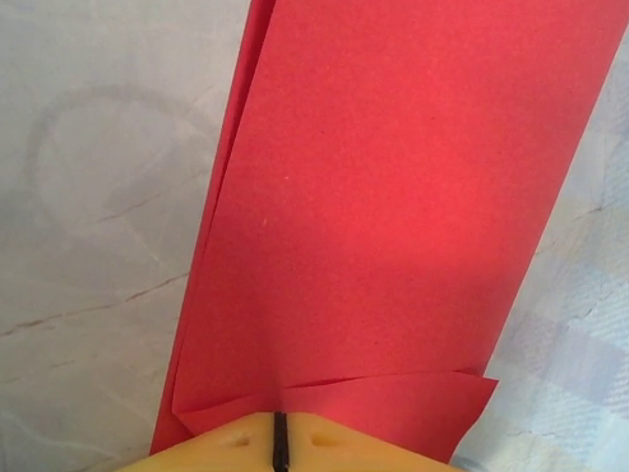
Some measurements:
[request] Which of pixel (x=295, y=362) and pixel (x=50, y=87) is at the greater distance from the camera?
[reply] pixel (x=295, y=362)
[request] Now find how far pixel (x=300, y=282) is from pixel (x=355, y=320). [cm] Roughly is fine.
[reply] 2
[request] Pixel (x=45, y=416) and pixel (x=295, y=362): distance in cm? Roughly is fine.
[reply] 4
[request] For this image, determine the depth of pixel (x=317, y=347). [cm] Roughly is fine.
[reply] 9
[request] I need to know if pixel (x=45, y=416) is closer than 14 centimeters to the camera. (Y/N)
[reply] Y
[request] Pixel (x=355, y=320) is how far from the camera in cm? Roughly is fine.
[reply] 10
